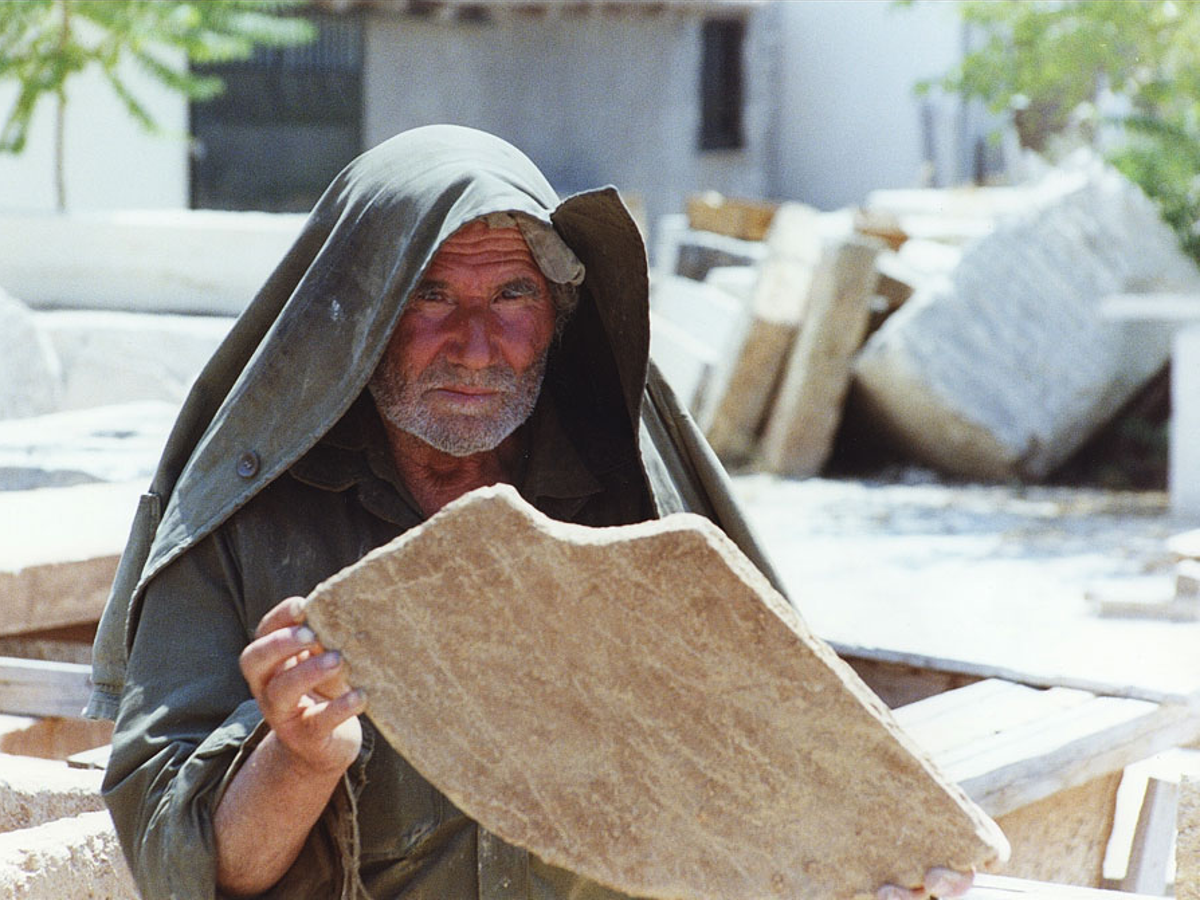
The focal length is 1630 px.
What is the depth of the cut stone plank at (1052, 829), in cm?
344.3
